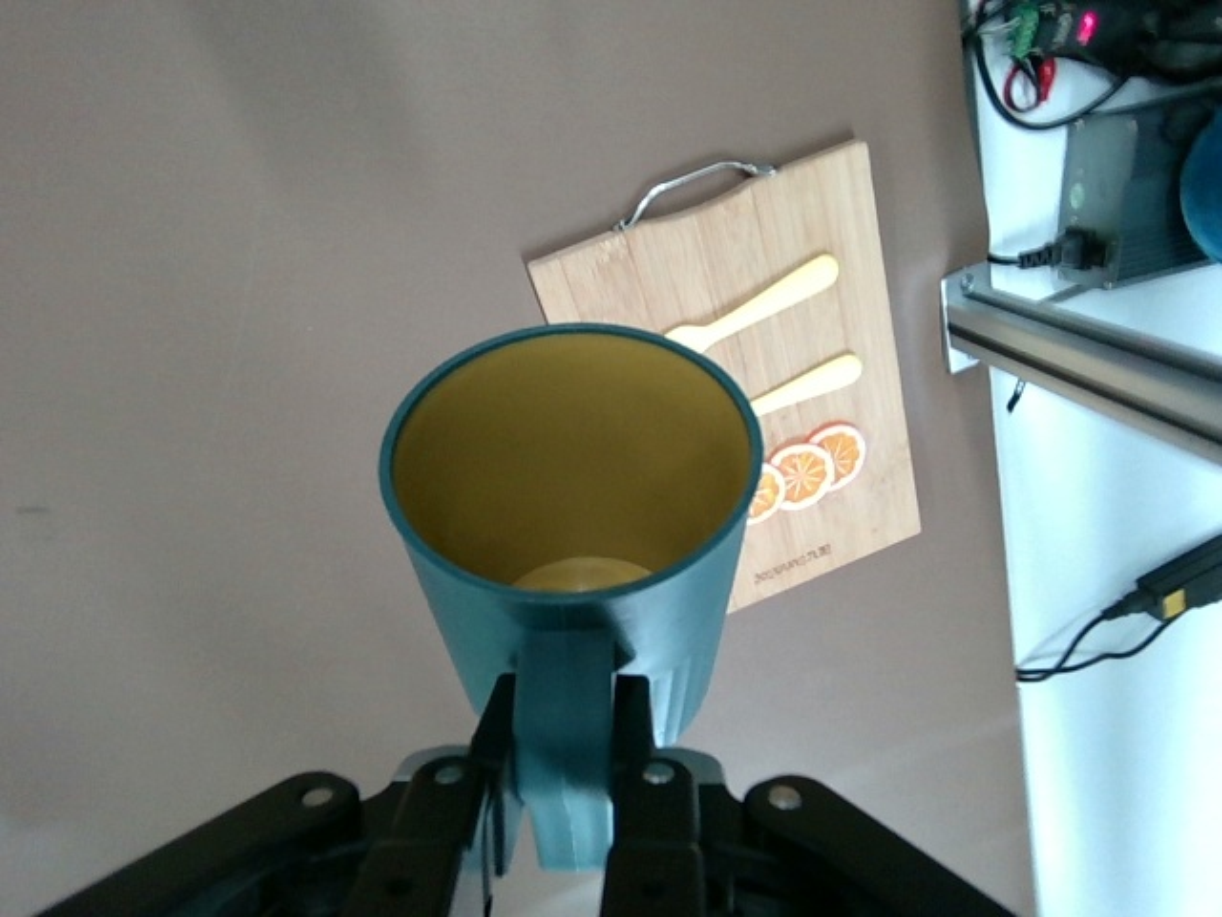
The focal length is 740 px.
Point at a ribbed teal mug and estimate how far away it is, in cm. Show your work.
Pixel: (569, 467)
Opposite edges: (516, 333), (684, 726)
Apparent span = sqrt((684 - 516)**2 + (726 - 333)**2) = 427 px
Actual span ~ 10.3 cm
Depth = focal length * actual span / apparent span = 740 * 10.3 / 427 = 17.9 cm
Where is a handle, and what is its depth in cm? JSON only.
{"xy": [753, 170], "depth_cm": 48.6}
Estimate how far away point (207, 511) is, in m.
0.505
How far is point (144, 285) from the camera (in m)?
0.439
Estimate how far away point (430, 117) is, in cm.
43.7
